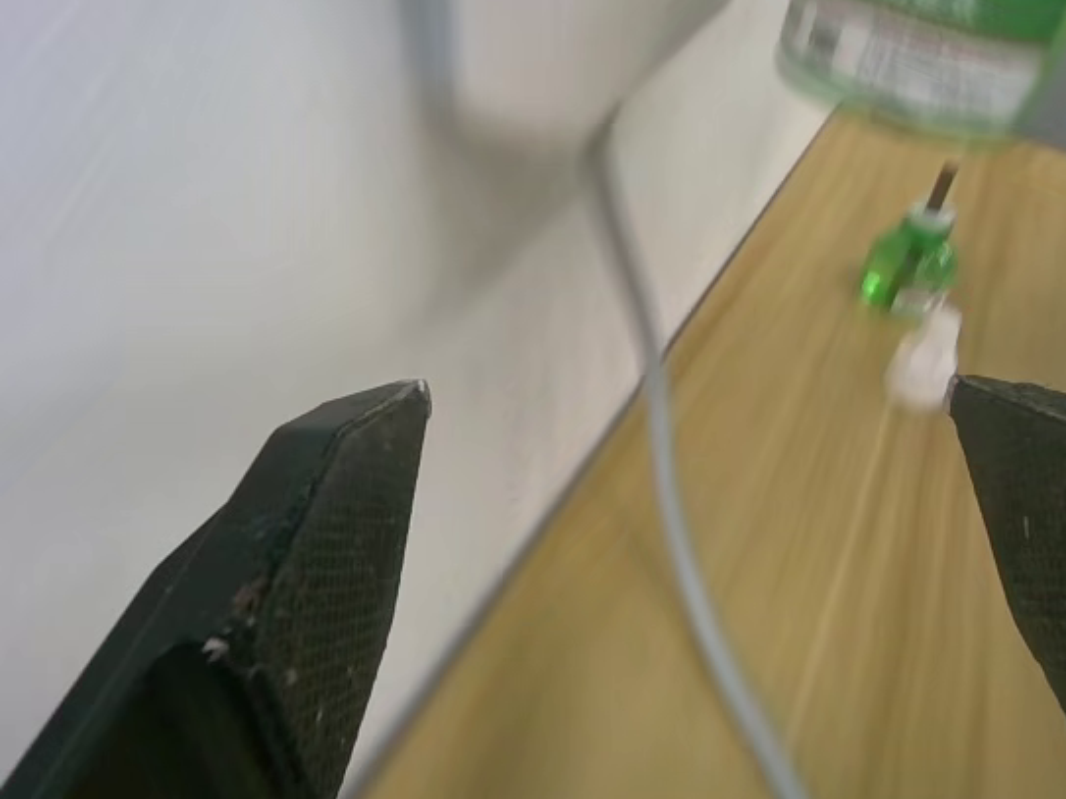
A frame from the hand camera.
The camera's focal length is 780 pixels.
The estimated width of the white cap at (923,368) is 24 mm.
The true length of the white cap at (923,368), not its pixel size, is 45 mm.
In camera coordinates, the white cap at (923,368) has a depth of 322 mm.
